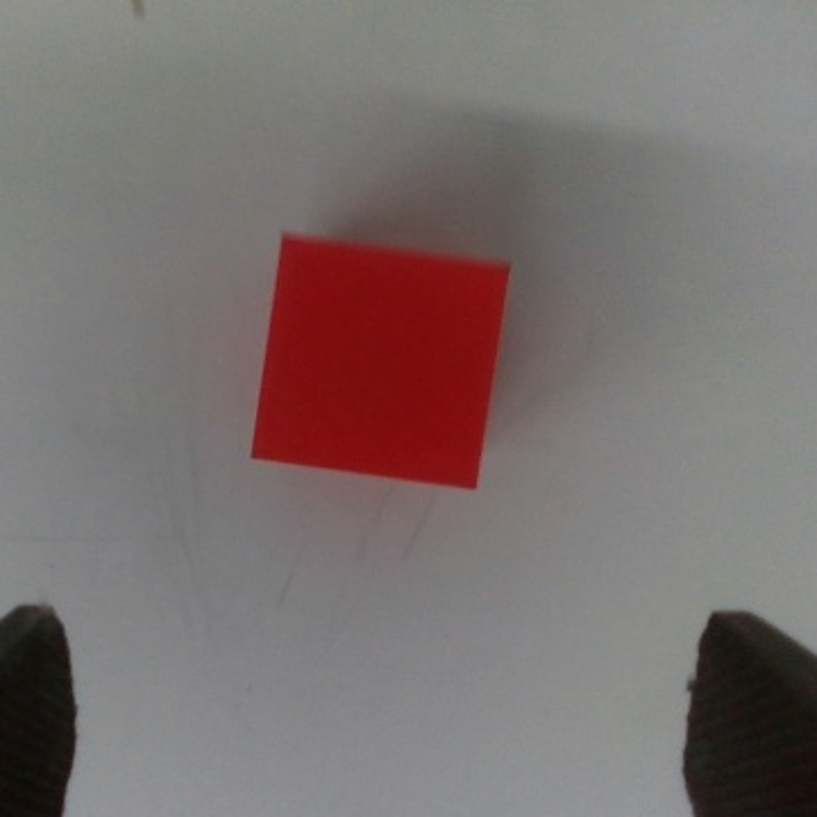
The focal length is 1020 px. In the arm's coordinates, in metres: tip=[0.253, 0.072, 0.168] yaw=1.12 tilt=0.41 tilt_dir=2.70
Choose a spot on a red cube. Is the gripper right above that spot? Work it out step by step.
Red cube: pixel (384, 314)
Where the gripper would land: (351, 567)
Error right in the image: about 0.006 m
Error up in the image: about 0.059 m
Image right, in the arm's axes = (cos(yaw), sin(yaw)) = (cos(1.12), sin(1.12)) = (0.436, 0.900)
Image up, in the arm's axes = (-sin(yaw), cos(yaw)) = (-0.900, 0.436)
Move = error right * image right + error up * image up = 0.006 * (0.436, 0.900) + 0.059 * (-0.900, 0.436) = (-0.050, 0.031) m
Target = tip + move = (0.253, 0.072) + (-0.050, 0.031) = (0.203, 0.103) m
Length of the move = sqrt((-0.050)^2 + 0.031^2) = 0.059 m
Lined up (within 0.02 m)? 0.059 >= 0.02, so no
